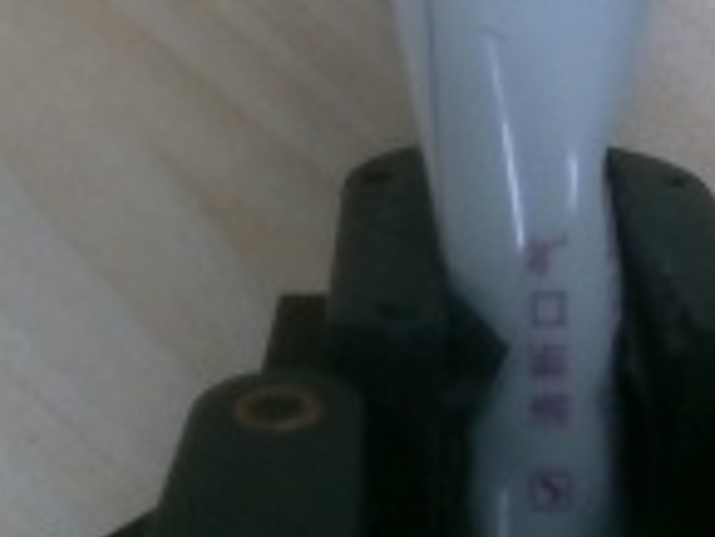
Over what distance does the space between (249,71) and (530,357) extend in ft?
0.151

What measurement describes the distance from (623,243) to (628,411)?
1.3 cm

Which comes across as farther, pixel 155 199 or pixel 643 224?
pixel 155 199

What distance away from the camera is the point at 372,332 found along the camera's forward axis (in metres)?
0.073

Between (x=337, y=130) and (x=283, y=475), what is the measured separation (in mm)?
52

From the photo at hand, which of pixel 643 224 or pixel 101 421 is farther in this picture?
pixel 101 421

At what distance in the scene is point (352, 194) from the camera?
10.2 centimetres

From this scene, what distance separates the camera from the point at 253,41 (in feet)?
0.354

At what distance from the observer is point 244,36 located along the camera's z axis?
108 millimetres

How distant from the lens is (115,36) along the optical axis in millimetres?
108

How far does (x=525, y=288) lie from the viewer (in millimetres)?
79

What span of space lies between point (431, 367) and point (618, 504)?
21 mm

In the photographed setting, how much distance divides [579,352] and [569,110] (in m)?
0.018

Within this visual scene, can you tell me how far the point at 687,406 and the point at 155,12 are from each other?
65mm

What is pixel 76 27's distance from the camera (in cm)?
10.8

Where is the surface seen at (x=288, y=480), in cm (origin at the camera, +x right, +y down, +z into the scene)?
(-0.4, 1.2, 6.5)

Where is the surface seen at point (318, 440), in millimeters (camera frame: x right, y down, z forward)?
(-2, 11, 68)

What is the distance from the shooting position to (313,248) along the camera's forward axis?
0.114 meters

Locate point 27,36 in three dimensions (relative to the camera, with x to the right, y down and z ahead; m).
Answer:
(-0.033, -0.024, 0.109)

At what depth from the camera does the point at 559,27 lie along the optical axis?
0.074 meters
